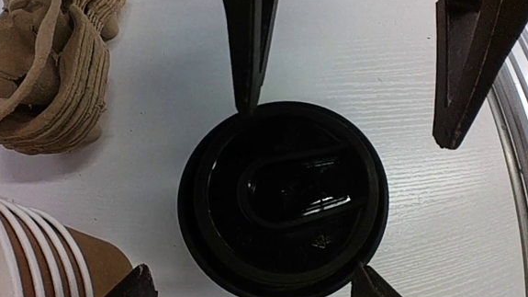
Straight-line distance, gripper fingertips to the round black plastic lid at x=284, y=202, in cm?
roughly 3.2cm
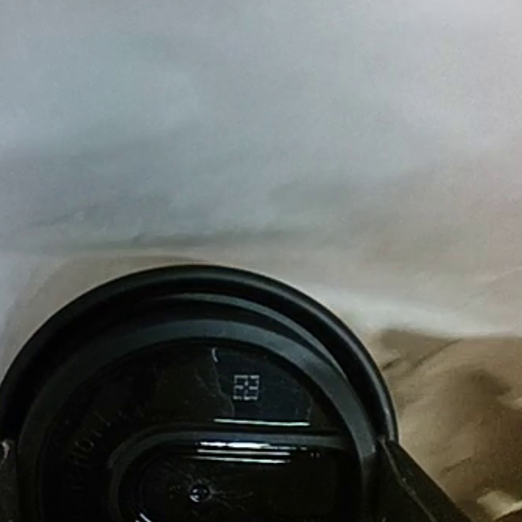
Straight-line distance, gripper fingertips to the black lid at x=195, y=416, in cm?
roughly 1.5cm
